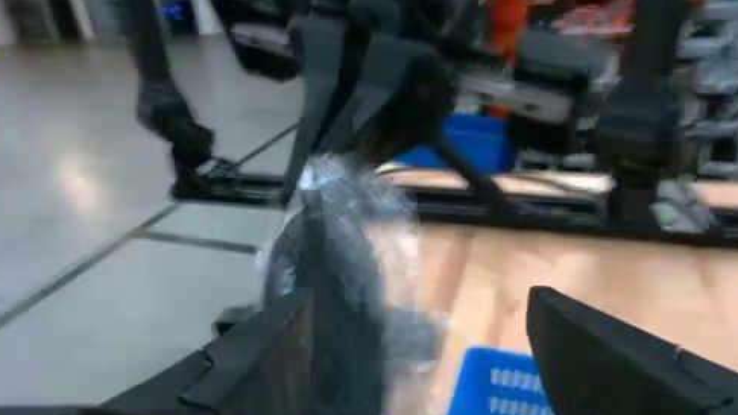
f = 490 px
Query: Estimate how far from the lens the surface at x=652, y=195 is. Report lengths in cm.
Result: The camera is 54.5 centimeters from the surface at x=652, y=195.
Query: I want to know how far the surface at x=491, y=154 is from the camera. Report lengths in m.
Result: Estimated at 2.117 meters.
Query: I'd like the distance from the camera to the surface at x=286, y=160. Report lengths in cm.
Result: Approximately 301.1 centimeters.
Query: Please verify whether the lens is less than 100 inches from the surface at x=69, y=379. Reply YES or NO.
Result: YES.
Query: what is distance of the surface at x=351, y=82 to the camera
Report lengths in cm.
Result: Depth: 21.3 centimeters.
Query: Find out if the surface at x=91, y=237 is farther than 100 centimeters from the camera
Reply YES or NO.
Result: YES.
